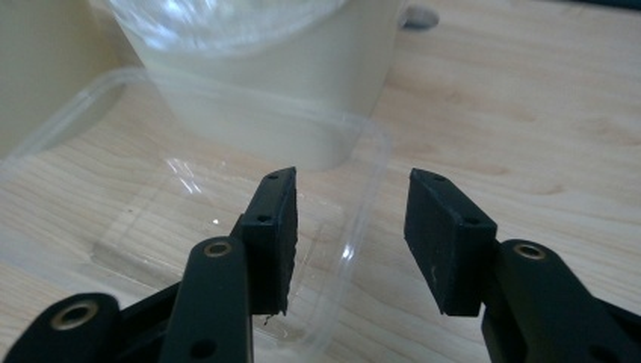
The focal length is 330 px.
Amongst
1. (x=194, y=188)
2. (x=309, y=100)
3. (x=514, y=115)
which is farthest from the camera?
(x=514, y=115)

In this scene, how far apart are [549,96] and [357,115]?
6.49 inches

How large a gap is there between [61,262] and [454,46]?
0.340 metres

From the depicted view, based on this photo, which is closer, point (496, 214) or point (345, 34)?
point (345, 34)

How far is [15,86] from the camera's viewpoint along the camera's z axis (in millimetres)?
221

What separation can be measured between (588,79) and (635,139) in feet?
0.217

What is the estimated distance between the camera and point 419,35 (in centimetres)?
31.0

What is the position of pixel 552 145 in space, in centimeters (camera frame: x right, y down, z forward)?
(16.0, -2.4, 22.4)

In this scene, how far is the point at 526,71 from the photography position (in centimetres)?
27.1

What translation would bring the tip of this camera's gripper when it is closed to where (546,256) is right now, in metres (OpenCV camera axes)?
(0.038, 0.009, -0.045)

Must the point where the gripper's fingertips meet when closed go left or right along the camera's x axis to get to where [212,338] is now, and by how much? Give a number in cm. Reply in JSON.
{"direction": "left", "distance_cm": 2.5}

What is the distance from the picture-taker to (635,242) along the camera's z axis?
0.182m

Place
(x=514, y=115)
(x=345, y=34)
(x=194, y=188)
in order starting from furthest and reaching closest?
1. (x=514, y=115)
2. (x=194, y=188)
3. (x=345, y=34)

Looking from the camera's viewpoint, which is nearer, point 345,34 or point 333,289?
point 345,34

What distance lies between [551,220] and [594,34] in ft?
0.728

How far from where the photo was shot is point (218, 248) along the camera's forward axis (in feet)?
0.238

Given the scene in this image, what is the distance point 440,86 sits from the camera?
265 mm

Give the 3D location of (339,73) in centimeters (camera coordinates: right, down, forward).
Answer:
(0.9, -5.3, 16.1)

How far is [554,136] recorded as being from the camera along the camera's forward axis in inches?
9.02

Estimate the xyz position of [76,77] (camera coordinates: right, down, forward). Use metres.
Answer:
(-0.185, -0.078, 0.247)

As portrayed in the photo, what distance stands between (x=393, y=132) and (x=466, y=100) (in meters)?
0.068

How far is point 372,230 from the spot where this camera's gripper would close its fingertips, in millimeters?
88

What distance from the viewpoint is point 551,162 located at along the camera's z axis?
0.217 meters

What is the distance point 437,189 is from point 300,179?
0.137 m

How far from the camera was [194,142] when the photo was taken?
0.792 feet

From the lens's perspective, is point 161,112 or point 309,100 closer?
point 309,100

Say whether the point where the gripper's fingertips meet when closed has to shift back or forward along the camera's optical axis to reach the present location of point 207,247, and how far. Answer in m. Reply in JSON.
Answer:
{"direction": "back", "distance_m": 0.041}
